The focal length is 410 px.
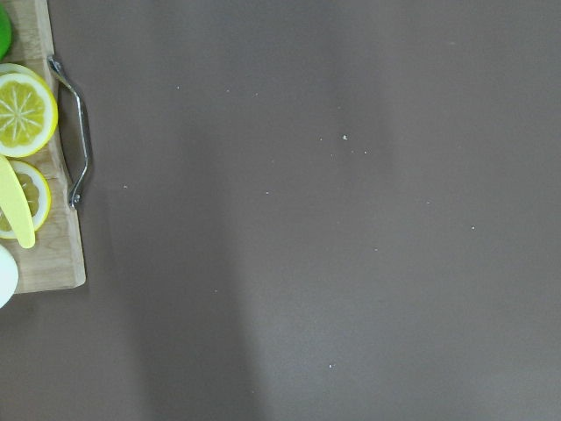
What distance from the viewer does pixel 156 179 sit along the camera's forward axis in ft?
1.053

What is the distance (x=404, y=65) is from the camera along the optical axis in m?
0.311

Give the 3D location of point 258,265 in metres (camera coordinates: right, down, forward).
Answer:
(-0.019, 0.045, 0.323)

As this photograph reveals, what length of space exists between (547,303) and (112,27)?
1.328ft

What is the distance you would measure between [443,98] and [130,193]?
0.838 ft

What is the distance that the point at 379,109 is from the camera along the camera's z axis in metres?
0.314

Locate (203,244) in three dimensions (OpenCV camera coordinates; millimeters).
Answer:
(-62, 28, 323)

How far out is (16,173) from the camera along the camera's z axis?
0.985 feet

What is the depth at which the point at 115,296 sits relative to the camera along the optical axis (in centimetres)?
32.7

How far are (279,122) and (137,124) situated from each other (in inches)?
4.39

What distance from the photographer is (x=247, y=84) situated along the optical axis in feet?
1.034

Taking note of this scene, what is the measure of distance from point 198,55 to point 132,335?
229 millimetres

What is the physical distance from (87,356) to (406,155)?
30.3 cm

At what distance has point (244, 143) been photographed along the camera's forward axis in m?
0.318

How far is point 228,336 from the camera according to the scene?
1.074ft

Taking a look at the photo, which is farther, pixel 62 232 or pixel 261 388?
pixel 261 388

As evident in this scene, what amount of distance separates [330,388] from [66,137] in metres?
0.291

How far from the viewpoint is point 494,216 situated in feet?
1.039

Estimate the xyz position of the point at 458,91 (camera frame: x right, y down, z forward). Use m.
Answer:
(0.136, -0.090, 0.311)
